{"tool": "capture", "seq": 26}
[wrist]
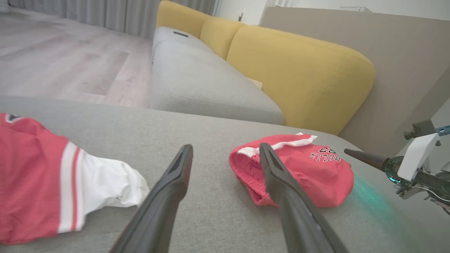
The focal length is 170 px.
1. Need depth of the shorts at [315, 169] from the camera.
268 millimetres
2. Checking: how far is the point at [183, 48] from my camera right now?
1173 millimetres
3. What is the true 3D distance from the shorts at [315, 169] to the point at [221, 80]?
625 millimetres
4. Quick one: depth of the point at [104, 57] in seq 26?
1625 millimetres
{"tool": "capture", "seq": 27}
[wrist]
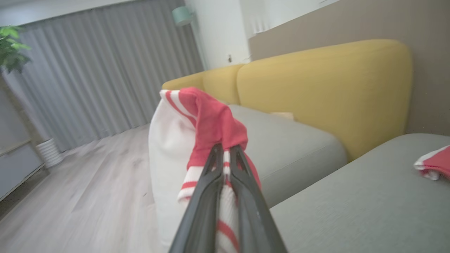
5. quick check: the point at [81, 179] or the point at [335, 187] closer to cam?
the point at [335, 187]
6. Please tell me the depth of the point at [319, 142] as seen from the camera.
703 millimetres
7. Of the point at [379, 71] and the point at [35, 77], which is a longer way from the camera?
the point at [35, 77]
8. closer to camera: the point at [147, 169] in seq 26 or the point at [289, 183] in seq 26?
the point at [289, 183] in seq 26
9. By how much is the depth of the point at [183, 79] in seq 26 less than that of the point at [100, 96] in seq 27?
2413 millimetres
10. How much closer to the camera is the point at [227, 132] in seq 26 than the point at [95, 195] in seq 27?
1028 millimetres
